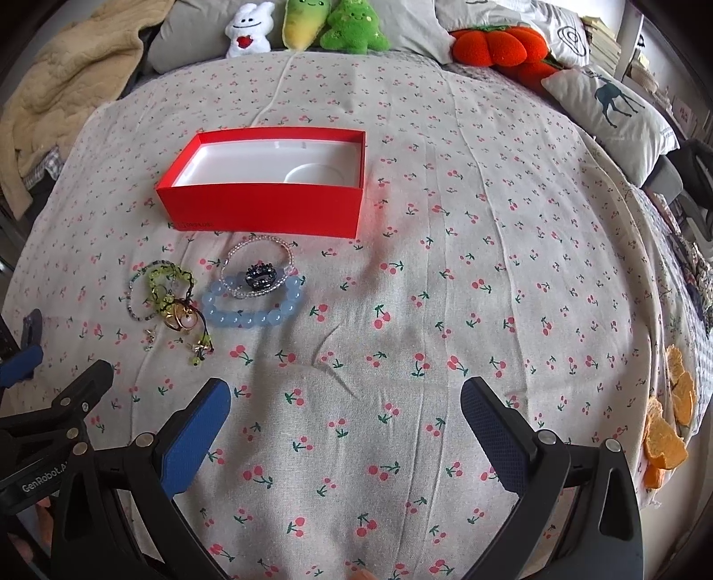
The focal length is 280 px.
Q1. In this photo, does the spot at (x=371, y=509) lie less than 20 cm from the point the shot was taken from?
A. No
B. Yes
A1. B

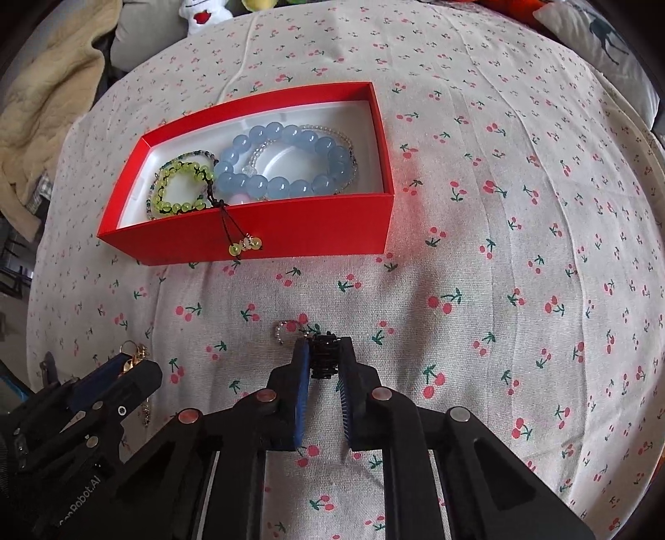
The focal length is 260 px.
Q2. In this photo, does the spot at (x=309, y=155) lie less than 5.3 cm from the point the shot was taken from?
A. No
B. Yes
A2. A

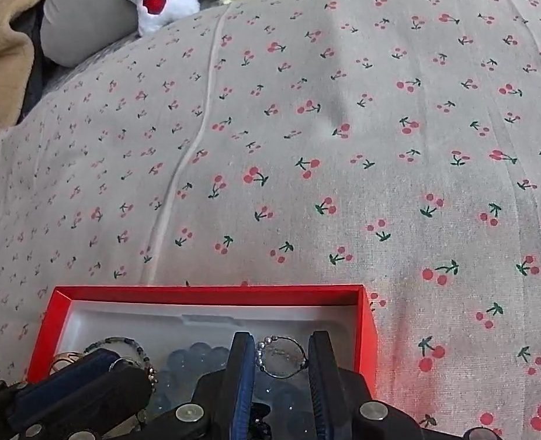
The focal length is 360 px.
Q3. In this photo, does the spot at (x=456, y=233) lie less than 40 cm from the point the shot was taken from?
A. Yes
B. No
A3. A

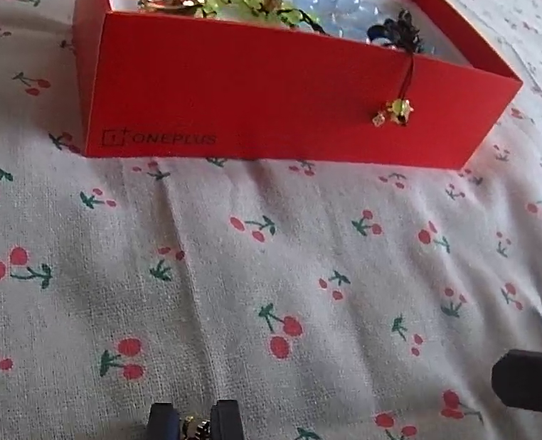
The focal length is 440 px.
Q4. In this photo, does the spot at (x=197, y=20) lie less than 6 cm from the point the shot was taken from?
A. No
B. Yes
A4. A

